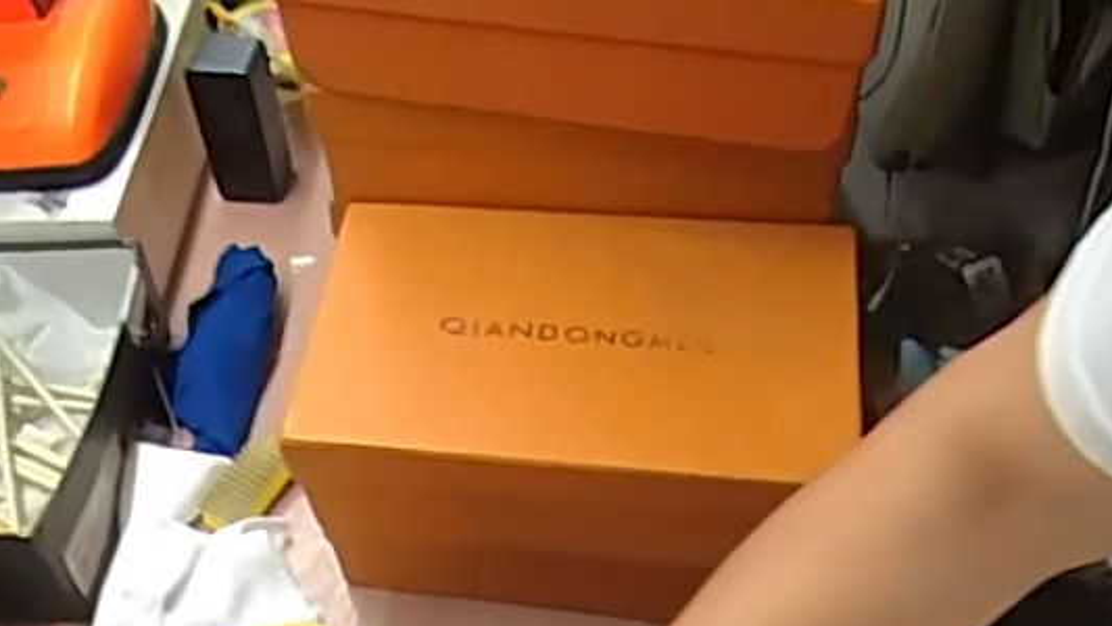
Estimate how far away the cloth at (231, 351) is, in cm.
85.1
